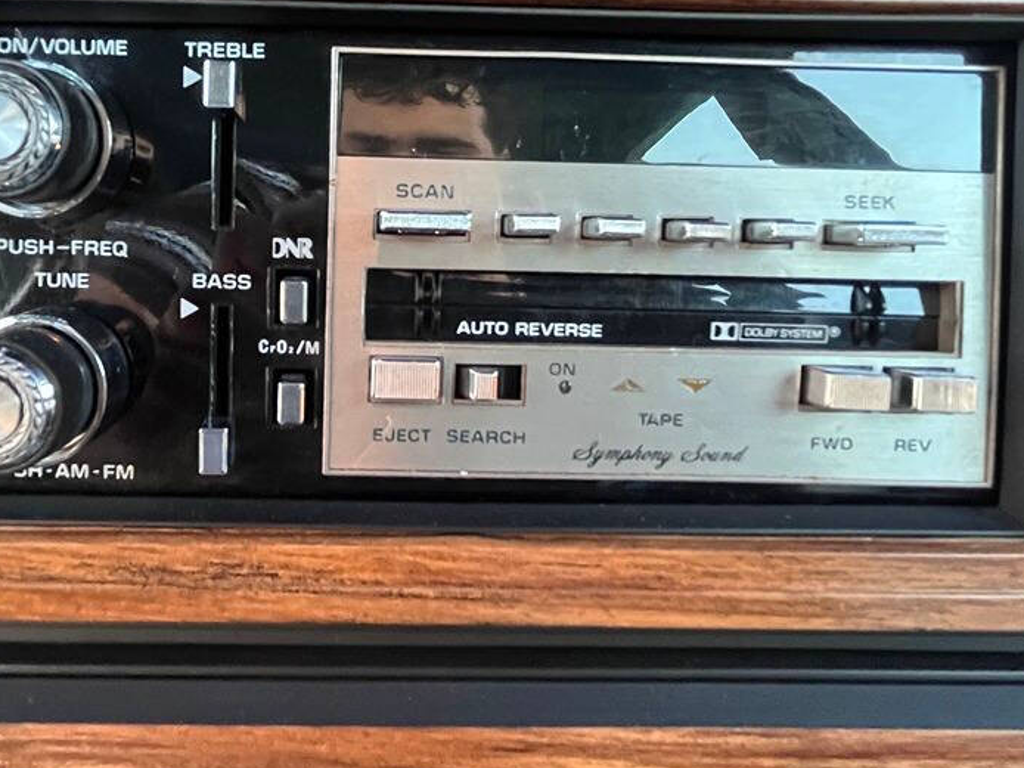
Input: What's the straight distance from the car radio located at x=453, y=262 over to the tune knob located at x=28, y=390? I need it in inches. Answer in JSON.
Output: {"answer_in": 2.9}
Input: Is the tune knob located at x=28, y=390 at less than 4 in from the camera? Answer in JSON.
Output: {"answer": false}
Input: Work out how far the cassette slot located at x=660, y=307 is from the camera's viewpoint. I need it in inches. Answer in JSON.
Output: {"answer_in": 8.2}
Input: Estimate the distance between the camera and the black radio bezel located at x=515, y=504. I need it in inches. Answer in JSON.
Output: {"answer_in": 8.4}
Input: i need the depth for the car radio located at x=453, y=262
I need it in inches. Answer in JSON.
Output: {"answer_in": 8.1}
Input: Determine the distance from the cassette slot located at x=660, y=307 to point x=124, y=742. I need it in inches. Answer in JSON.
Output: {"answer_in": 4.8}
